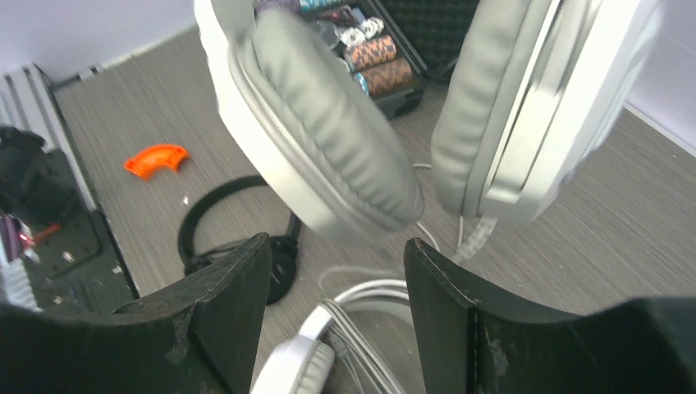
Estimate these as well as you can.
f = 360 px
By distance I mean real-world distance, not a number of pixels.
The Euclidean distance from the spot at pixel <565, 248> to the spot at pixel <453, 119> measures 406 mm.
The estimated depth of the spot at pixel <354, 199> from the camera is 133 mm.
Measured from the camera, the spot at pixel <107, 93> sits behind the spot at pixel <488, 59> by 477 mm.
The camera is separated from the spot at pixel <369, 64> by 507 mm.
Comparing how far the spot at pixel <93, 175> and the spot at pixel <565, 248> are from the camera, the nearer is the spot at pixel <565, 248>.
